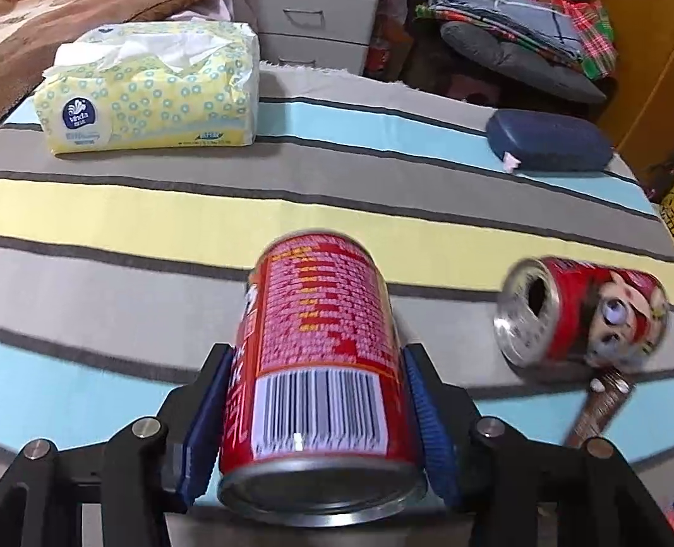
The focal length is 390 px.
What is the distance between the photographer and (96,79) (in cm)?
15.8

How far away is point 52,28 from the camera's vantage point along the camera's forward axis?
0.391 m

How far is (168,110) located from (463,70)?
0.707 meters

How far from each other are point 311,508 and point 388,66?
121.3cm

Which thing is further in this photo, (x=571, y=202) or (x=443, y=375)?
(x=571, y=202)

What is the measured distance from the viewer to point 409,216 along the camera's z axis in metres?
0.206

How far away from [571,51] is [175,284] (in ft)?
2.832

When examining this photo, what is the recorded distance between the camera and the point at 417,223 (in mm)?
204

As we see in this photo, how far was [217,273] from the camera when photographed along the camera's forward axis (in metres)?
0.164

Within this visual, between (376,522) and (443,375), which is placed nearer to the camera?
(376,522)

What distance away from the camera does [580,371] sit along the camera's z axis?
157mm

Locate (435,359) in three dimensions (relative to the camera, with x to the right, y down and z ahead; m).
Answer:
(0.042, 0.037, 0.159)

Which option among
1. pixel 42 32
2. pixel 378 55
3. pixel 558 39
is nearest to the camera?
pixel 42 32

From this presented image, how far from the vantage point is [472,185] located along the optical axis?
0.767ft

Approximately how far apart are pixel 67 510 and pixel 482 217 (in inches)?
9.13

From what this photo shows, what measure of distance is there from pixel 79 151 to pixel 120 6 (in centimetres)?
50.2

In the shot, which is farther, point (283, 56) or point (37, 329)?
point (283, 56)

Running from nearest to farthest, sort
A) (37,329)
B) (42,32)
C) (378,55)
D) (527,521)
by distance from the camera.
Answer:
(527,521) → (37,329) → (42,32) → (378,55)

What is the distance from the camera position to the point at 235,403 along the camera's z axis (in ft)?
0.288

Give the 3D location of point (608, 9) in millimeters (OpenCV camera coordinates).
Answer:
(726, -669, 644)

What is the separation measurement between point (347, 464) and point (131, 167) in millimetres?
194

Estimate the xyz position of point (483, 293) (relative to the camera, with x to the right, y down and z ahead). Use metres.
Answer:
(0.074, 0.010, 0.185)

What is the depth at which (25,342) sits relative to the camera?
12.4 cm
